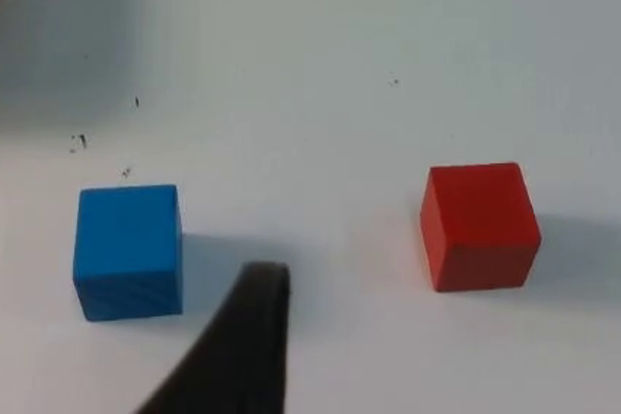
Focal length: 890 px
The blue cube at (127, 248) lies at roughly 0.430 m from the camera.
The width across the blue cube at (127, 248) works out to 0.051 m.
